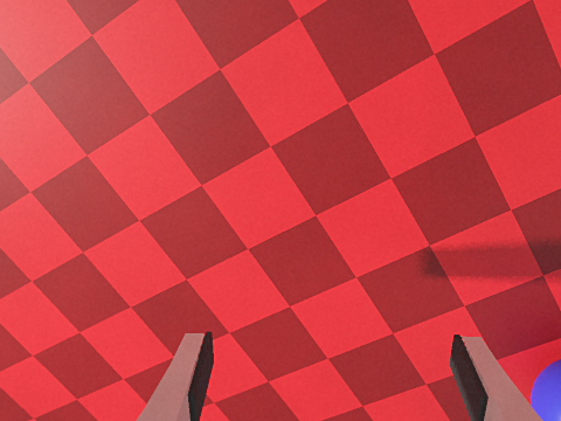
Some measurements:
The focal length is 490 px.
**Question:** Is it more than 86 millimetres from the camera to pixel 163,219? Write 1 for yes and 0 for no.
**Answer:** 1

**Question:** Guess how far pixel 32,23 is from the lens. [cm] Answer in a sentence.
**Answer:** Pixel 32,23 has a depth from the camera of 16.9 centimetres.

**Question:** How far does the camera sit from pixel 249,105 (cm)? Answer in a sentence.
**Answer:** Pixel 249,105 has a depth from the camera of 17.0 centimetres.

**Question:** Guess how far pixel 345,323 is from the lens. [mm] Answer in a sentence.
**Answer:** Measured from the camera, pixel 345,323 is 207 millimetres away.

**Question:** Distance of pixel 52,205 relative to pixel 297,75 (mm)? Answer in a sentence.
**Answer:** Measured in 3D, the distance from pixel 297,75 to pixel 52,205 is 113 millimetres.

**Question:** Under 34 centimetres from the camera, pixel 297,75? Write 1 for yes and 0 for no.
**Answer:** 1

